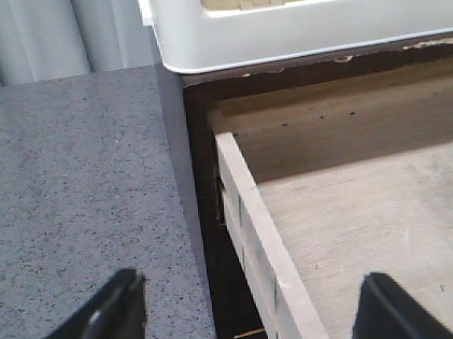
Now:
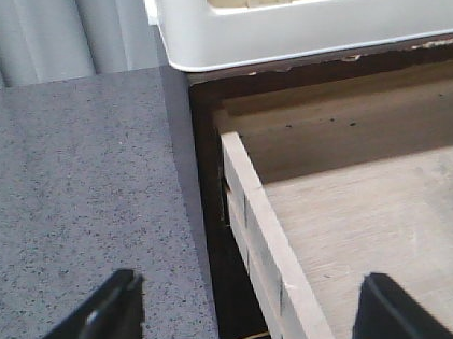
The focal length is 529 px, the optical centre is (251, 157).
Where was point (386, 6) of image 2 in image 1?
[378, 8]
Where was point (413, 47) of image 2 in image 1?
[405, 48]
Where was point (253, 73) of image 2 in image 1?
[246, 75]
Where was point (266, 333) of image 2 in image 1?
[262, 329]
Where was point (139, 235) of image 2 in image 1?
[136, 233]
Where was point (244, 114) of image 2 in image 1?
[239, 114]
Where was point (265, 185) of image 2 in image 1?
[259, 184]
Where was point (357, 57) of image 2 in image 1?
[349, 58]
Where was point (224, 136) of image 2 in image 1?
[218, 136]
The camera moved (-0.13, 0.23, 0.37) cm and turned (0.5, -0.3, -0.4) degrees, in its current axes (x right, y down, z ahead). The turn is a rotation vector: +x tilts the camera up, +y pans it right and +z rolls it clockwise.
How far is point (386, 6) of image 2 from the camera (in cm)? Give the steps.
In image 1: (378, 8)
Lens distortion: small
With the camera's turn undone = (378, 8) rotated by (-0.5, 0.3, 0.4) degrees = (382, 14)
Disparity in y = 14 - 6 = 8 px, too small to triangulate
Depth ~ 26.6 cm
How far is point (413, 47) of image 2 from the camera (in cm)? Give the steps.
In image 1: (405, 48)
Lens distortion: small
With the camera's turn undone = (405, 48) rotated by (-0.5, 0.3, 0.4) degrees = (408, 54)
Disparity in y = 54 - 47 = 7 px, too small to triangulate
Depth ~ 27.3 cm
